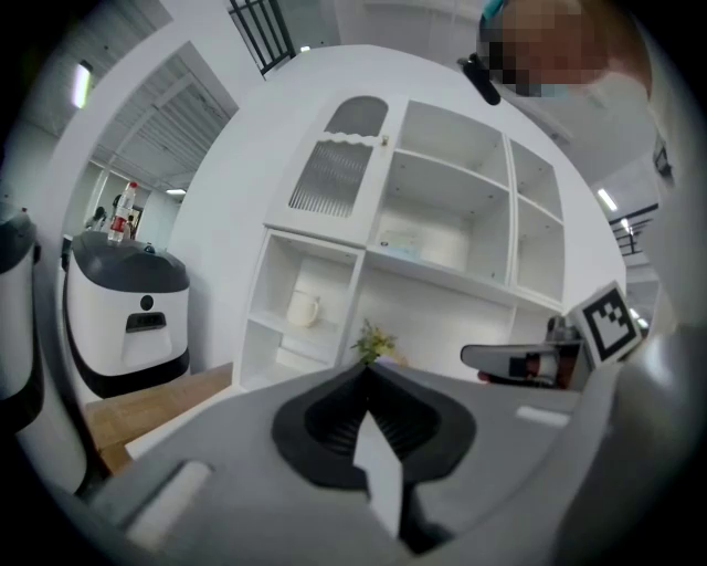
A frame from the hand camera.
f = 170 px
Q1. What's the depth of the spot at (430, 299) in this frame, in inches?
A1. 24.8 inches

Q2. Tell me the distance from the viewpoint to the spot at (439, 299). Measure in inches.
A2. 24.6 inches

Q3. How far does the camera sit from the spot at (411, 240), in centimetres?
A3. 48.9 centimetres

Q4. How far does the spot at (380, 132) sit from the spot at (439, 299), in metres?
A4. 0.628 metres

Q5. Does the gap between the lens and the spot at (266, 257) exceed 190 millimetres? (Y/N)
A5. Y

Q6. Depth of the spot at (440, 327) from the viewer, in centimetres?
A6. 61.8 centimetres

